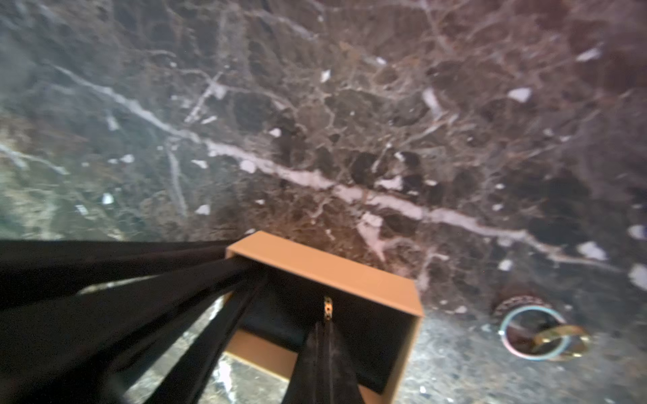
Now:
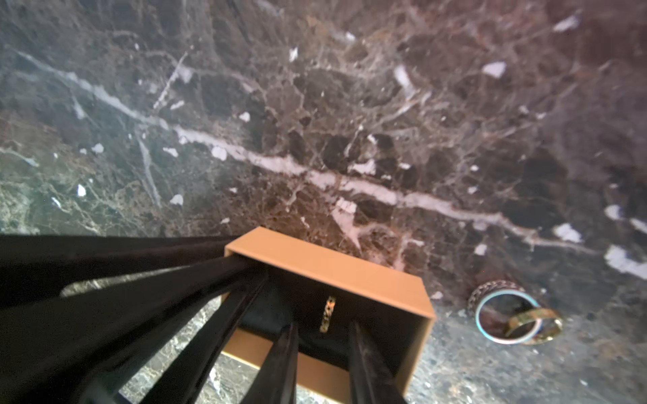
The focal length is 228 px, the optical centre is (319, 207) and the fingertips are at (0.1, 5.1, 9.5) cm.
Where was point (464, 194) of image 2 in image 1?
[489, 211]
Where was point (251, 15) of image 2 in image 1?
[286, 39]
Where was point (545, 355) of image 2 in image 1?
[570, 372]
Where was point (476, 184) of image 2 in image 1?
[501, 202]
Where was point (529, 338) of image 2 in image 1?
[555, 355]
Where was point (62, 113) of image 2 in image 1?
[95, 125]
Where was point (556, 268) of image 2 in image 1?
[580, 285]
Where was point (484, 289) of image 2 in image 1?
[508, 304]
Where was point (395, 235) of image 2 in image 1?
[420, 249]
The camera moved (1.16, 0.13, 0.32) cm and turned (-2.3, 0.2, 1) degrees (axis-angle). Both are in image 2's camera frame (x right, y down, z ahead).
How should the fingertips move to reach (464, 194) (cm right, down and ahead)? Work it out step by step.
Match in image 1: (489, 211)
Lens distortion: small
Without the rotation = (489, 211) rotated by (2.3, -0.2, -1) degrees = (488, 199)
Shift in x = 488 - 464 = 24 px
Pixels from centre = 488 - 319 = 169 px
Depth = (focal length * move right - pixels from centre * move ahead) / shift = (228 * 1.16 - 169 * 0.32) / 24 = (264.48 - 54.08) / 24 = 210.4 / 24 = 8.8 cm
Right of the camera = (x - centre x) * depth / focal length = (464 - 319) * 8.8 / 228 = 5.6 cm
Down from the camera = (y - centre y) * depth / focal length = (194 - 207) * 8.8 / 228 = -0.5 cm
From the fingertips = (right, down, depth) - fingertips = (5.6, -0.5, 8.8) - (0.1, 5.1, 9.5) = (5.5, -5.6, -0.7) cm
Would the fingertips close on that exact spot? no
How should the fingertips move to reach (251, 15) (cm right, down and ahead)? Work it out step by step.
Match in image 1: (286, 39)
Lens distortion: small
Without the rotation = (286, 39) rotated by (2.3, -0.2, -1) degrees = (281, 25)
Shift in x = 281 - 251 = 30 px
Pixels from centre = 281 - 319 = -38 px
Depth = (focal length * move right - pixels from centre * move ahead) / shift = (228 * 1.16 - (-38) * 0.32) / 30 = (264.48 - (-12.16)) / 30 = 276.64 / 30 = 9.2 cm
Right of the camera ~ -2.8 cm
Down from the camera ~ -7.3 cm
From the fingertips = (right, down, depth) - fingertips = (-2.8, -7.3, 9.2) - (0.1, 5.1, 9.5) = (-2.9, -12.4, -0.3) cm
Would the fingertips close on that exact spot? no
